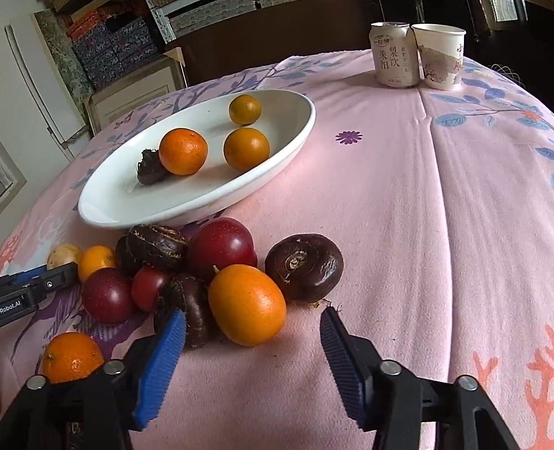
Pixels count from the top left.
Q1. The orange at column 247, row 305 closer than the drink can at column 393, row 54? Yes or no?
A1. Yes

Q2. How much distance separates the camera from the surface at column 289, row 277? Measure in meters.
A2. Estimated at 0.139 meters.

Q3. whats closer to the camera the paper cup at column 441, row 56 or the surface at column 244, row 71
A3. The paper cup at column 441, row 56 is closer.

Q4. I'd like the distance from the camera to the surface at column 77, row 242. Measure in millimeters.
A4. It's roughly 256 millimeters from the lens.

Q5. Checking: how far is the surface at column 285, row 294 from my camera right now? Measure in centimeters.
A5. The camera is 13.8 centimeters from the surface at column 285, row 294.

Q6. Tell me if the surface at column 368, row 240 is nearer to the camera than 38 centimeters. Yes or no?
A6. Yes

